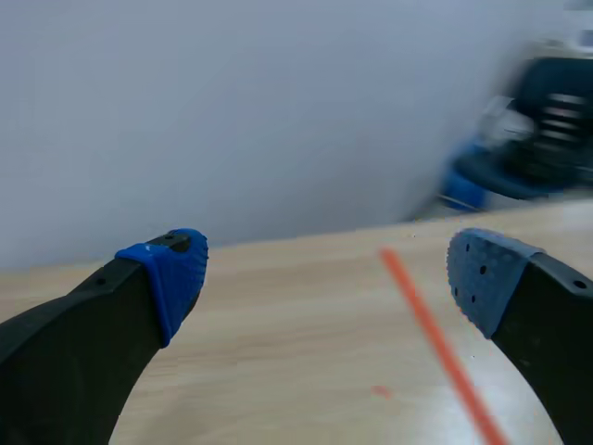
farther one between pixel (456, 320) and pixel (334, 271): Pixel (334, 271).
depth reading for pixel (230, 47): 818 millimeters.
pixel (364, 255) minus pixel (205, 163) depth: -379 millimeters.
